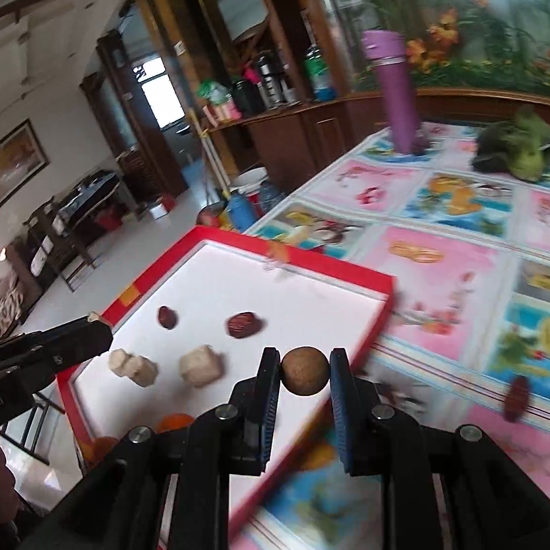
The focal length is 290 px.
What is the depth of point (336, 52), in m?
1.085
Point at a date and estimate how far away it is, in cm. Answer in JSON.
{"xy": [517, 397], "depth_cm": 12.8}
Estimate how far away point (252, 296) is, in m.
0.271
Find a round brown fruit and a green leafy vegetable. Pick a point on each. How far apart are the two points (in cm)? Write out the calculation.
Round brown fruit: at (305, 370), depth ≈ 10.8 cm
Green leafy vegetable: at (520, 148), depth ≈ 26.4 cm
Offset in the image plane ≈ 34.1 cm
Depth offset = 26.4 - 10.8 = 15.6 cm
Straight-line distance = √(offset in the image plane² + depth offset²) = √(34.1² + 15.6²) = 37.5 cm
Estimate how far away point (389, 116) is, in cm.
42.0
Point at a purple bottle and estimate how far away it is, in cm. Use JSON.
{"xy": [395, 89], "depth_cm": 37.3}
